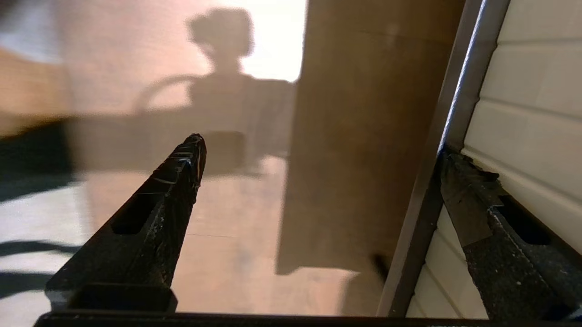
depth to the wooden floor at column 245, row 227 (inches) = 17
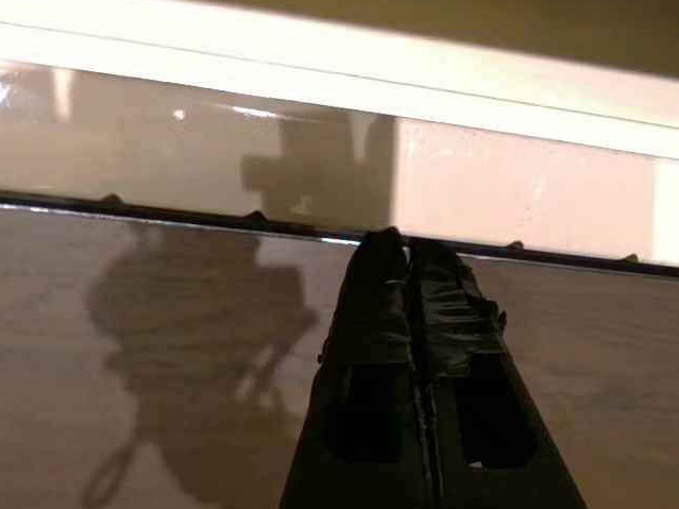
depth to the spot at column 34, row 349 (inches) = 21
